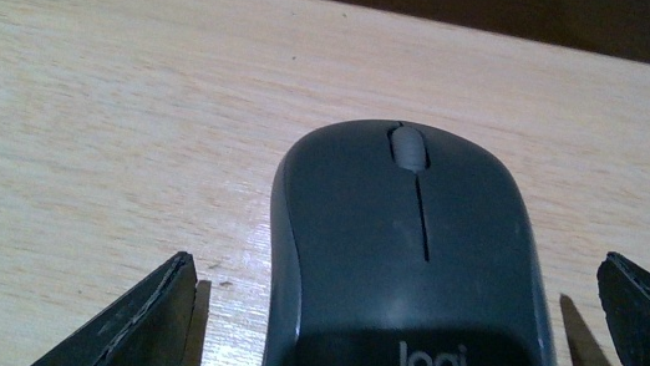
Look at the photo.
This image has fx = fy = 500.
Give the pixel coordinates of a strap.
Not found.
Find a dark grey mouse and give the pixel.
409,280
